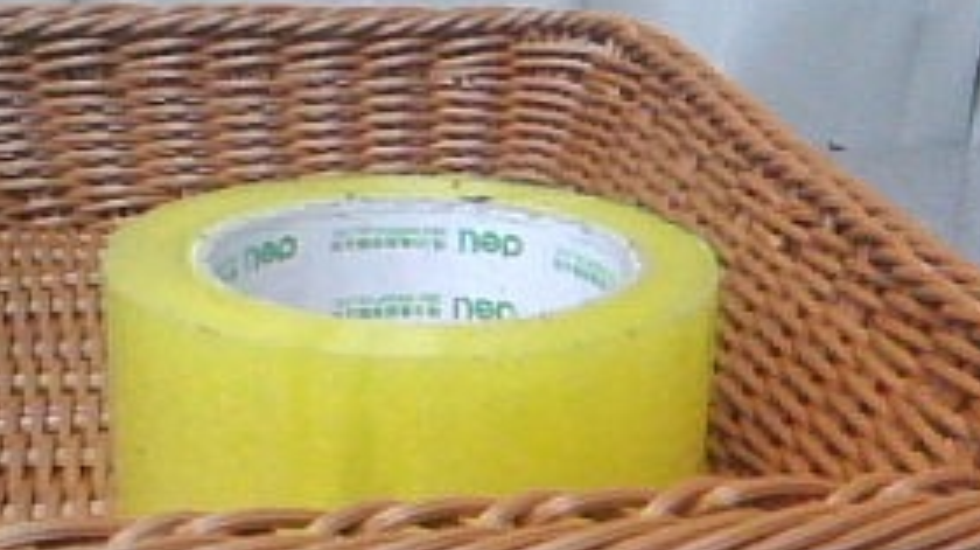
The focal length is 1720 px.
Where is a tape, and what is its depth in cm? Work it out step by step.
Location: (327, 345)
Edges: (105, 350), (713, 327)
Span in pixels = sqrt((713 - 105)^2 + (350 - 327)^2) = 608 px
True span ≈ 10.3 cm
Distance = focal length * true span / span in pixels = 1720 * 10.3 / 608 = 29.1 cm
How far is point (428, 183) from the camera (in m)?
0.36
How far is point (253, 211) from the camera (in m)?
0.33
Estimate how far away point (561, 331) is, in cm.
27.8
